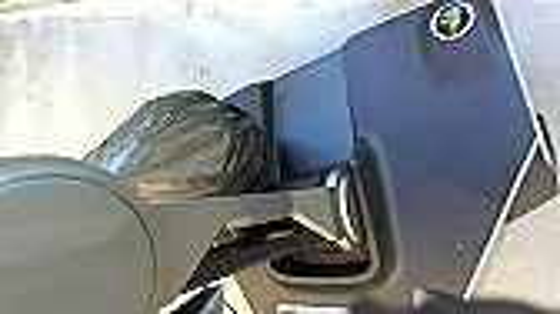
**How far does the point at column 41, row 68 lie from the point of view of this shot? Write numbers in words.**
two hundred twenty-two centimetres

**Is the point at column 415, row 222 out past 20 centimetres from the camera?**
yes

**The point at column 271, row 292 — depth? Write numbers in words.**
fifty-six centimetres

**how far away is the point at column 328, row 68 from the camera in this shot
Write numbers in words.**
fifty-four centimetres

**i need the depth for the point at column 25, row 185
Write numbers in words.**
fourteen centimetres

